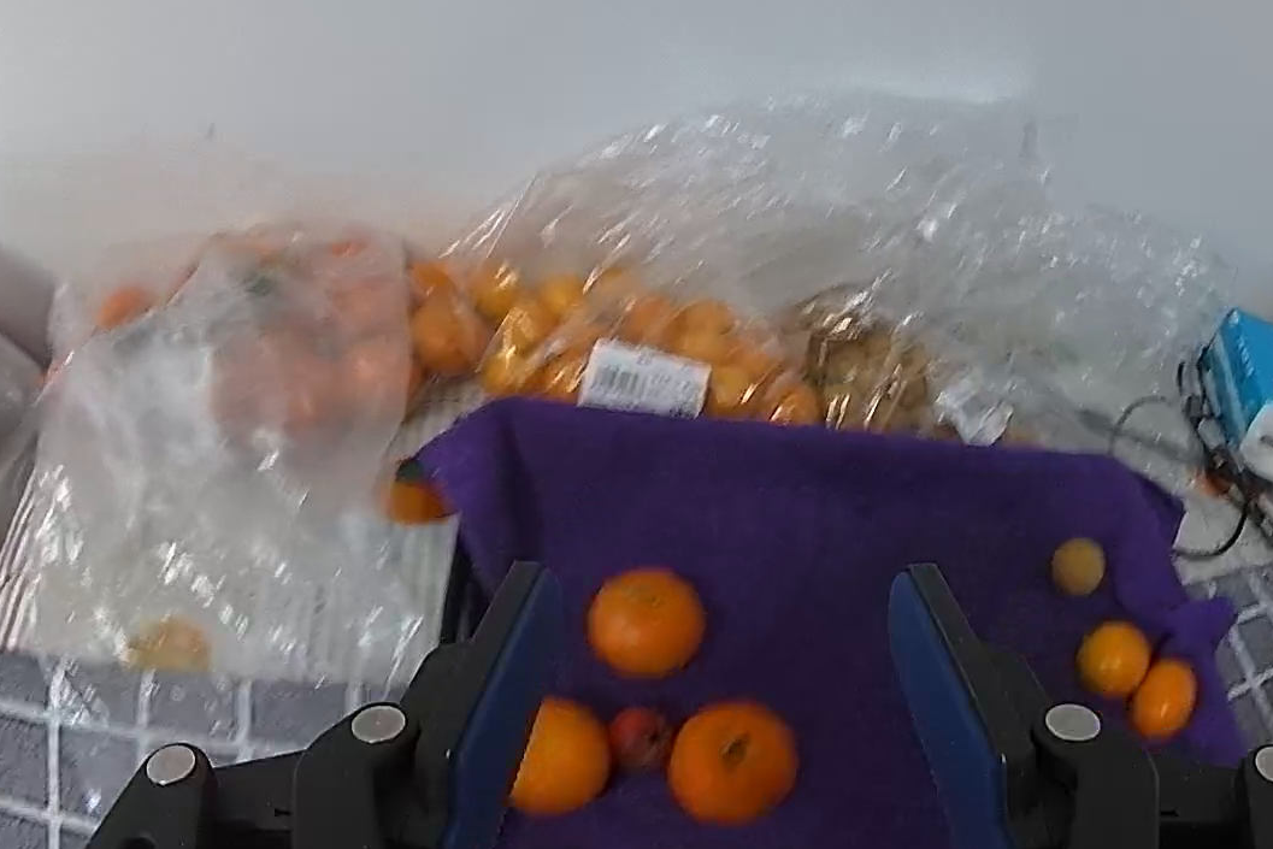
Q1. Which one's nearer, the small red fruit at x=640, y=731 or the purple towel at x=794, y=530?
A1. the small red fruit

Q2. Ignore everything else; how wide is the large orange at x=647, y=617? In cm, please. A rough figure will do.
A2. 4cm

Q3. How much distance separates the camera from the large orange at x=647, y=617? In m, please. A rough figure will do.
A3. 0.25m

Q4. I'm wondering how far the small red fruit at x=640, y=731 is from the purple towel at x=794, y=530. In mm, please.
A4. 127mm

